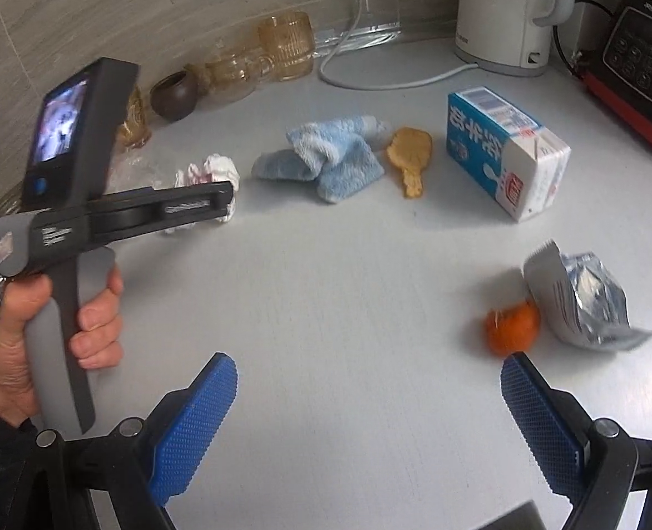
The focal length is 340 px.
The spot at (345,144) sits 25.3 cm from the camera.
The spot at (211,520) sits 16.2 cm from the camera.
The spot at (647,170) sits 24.3 cm from the camera.
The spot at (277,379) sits 20.9 cm from the camera.
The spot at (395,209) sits 26.8 cm from the camera.
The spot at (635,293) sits 18.3 cm from the camera.
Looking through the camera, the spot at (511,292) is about 20.9 cm away.
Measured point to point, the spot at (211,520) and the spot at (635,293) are 34.1 cm apart.
